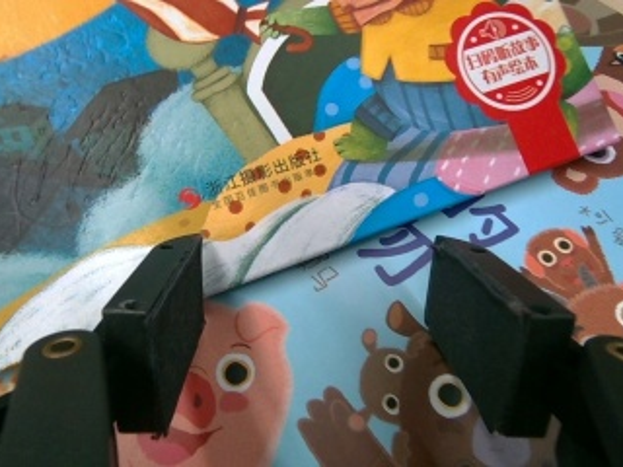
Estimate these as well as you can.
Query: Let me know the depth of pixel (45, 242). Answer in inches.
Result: 3.6 in
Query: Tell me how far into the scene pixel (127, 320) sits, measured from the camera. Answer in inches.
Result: 2.4 in
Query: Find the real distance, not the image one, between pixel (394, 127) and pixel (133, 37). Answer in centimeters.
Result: 7.3 cm
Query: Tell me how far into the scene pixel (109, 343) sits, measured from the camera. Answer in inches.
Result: 2.4 in
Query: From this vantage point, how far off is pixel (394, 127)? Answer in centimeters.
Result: 12.3 cm
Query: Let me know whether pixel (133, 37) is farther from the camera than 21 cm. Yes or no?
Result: No
